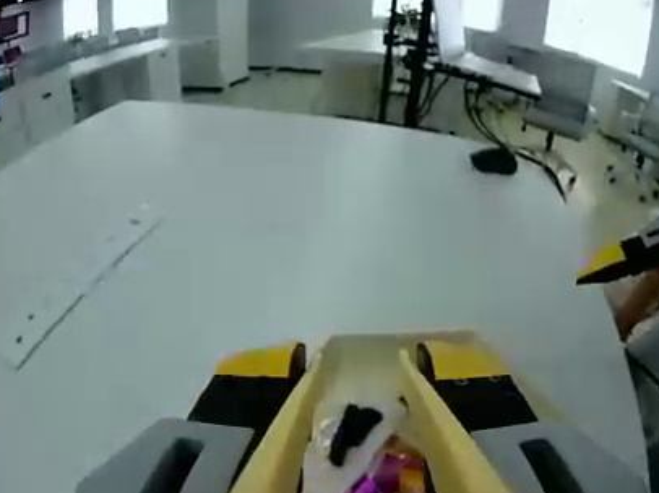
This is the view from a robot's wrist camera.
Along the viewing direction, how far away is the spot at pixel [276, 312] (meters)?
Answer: 0.321
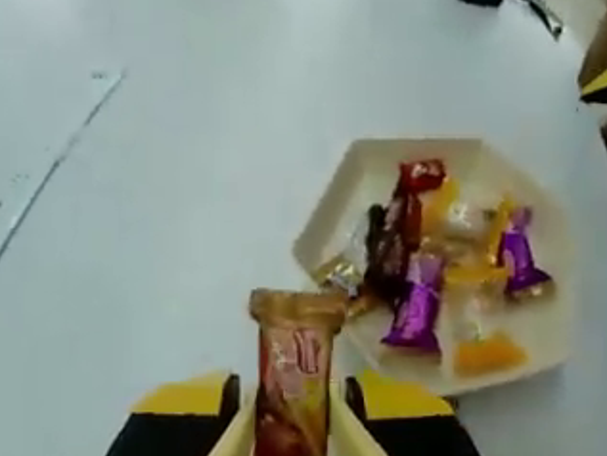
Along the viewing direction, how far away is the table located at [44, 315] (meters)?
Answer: 0.256
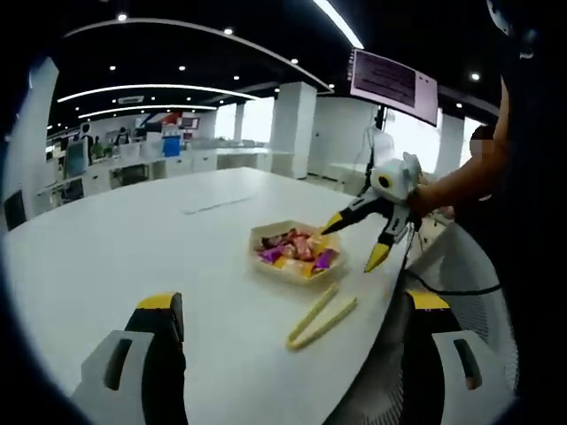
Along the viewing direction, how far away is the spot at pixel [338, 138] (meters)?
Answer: 4.617
